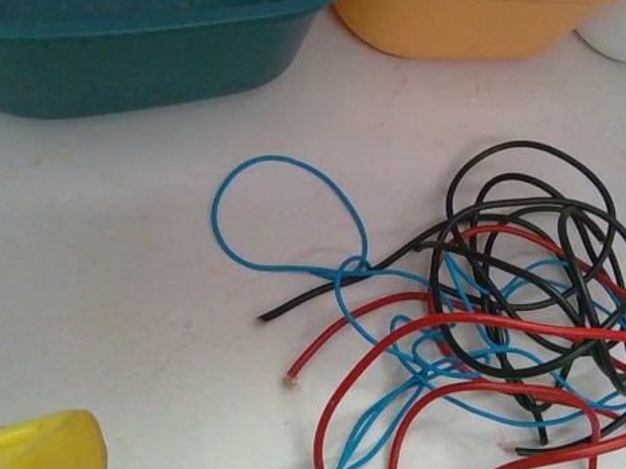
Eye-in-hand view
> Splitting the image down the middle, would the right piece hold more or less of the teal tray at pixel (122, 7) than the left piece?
less
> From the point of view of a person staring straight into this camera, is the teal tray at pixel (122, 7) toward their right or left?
right
